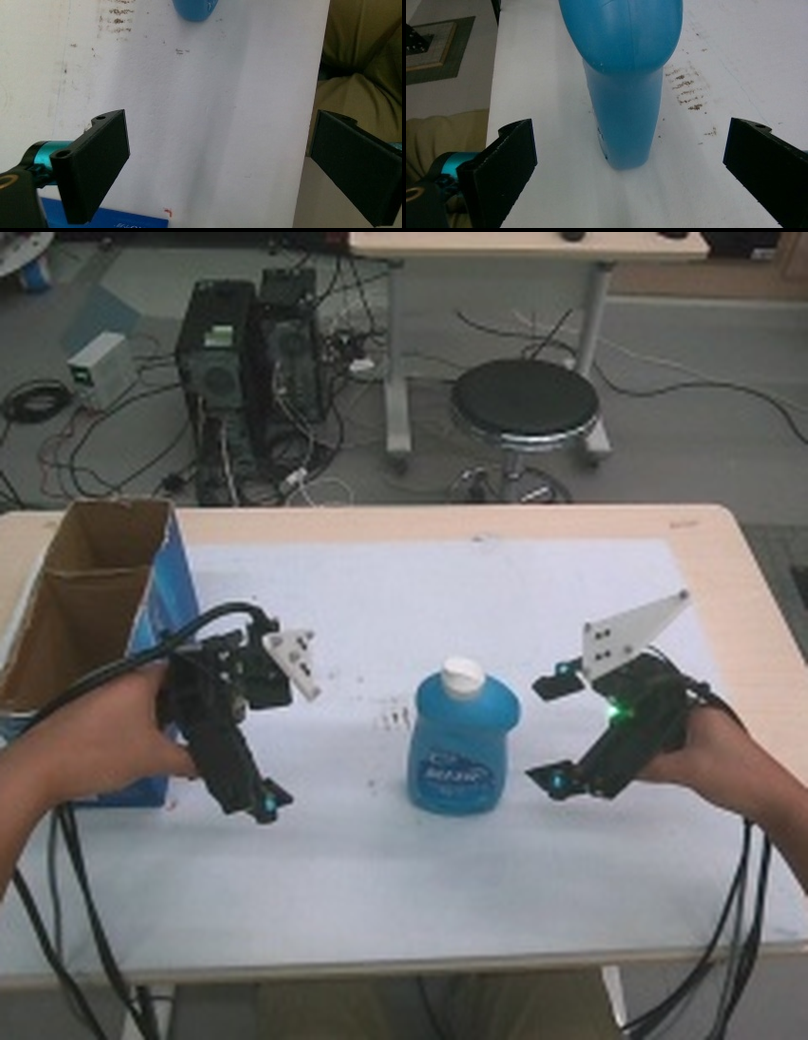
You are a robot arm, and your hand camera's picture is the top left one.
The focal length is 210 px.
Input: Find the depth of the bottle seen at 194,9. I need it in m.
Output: Around 0.21m.
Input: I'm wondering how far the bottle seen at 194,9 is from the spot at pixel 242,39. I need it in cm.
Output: Roughly 6cm in a straight line.
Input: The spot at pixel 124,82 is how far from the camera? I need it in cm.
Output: About 24cm.
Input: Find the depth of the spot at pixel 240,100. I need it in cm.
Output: Approximately 24cm.
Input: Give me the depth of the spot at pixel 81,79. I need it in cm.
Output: Depth: 24cm.
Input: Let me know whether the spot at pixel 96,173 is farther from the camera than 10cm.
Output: no
